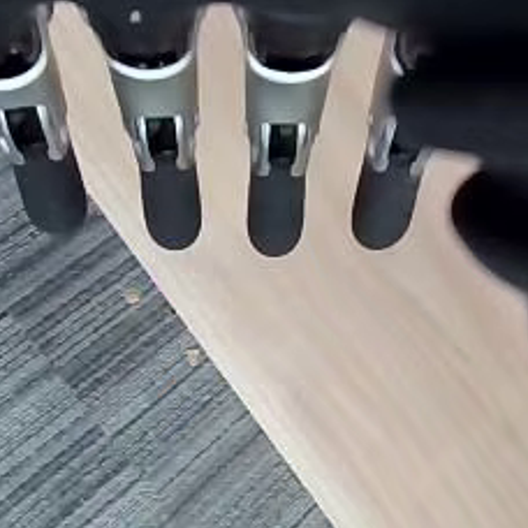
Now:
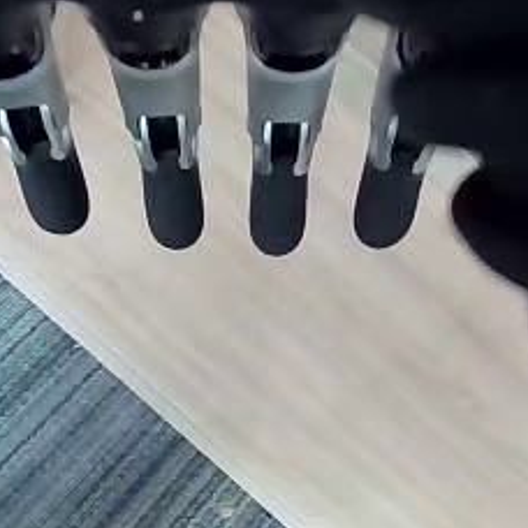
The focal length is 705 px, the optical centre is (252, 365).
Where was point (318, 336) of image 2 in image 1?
hidden
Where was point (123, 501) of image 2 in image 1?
[31, 261]
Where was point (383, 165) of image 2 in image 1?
on the gripper
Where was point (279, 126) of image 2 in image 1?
on the gripper
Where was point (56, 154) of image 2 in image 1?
on the gripper
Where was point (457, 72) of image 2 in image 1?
on the gripper
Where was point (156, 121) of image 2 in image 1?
on the gripper
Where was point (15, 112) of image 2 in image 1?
on the gripper
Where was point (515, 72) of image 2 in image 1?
on the gripper
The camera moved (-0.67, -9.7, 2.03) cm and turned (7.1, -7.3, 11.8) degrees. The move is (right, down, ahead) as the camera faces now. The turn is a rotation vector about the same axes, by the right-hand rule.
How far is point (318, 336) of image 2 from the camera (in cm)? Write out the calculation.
In image 1: hidden, so can't triangulate
Depth by eye: about 62.0 cm
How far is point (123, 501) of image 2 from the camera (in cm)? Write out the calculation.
In image 1: (31, 261)
Lens distortion: small
With the camera's turn undone = (31, 261) rotated by (-7.1, 7.3, -11.8) degrees = (120, 387)
Shift in y = 387 - 501 = -114 px
Pixels from centre = 387 - 365 = 22 px
Depth = (focal length * move down - pixels from centre * move ahead) / shift = (705 * (-9.7) - 22 * 2.03) / (-114) = (-6838.5 - 44.66) / (-114) = -6883.16 / (-114) = 60.4 cm
